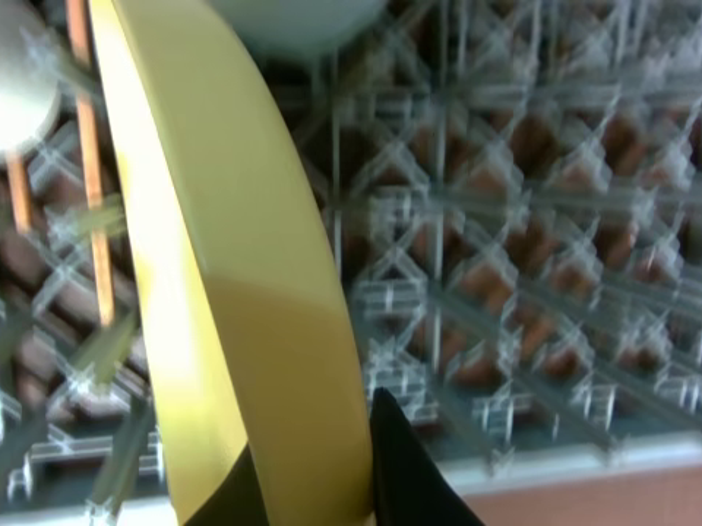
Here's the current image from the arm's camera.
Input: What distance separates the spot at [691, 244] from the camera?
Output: 30 cm
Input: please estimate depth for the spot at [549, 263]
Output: 28 cm
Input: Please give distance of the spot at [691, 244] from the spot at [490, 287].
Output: 13 cm
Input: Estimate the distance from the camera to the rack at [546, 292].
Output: 28 cm
